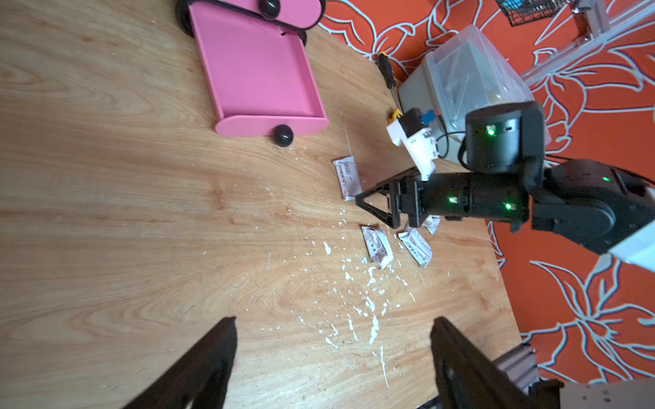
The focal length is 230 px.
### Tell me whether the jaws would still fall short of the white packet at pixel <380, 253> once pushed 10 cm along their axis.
Yes

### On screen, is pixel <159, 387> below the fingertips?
Yes

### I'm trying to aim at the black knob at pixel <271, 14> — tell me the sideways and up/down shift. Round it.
Left: 8 cm; up: 16 cm

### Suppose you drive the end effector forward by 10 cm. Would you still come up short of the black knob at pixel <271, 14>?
Yes

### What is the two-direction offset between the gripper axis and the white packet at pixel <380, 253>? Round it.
Right: 8 cm; down: 16 cm

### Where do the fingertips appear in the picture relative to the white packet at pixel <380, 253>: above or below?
Below

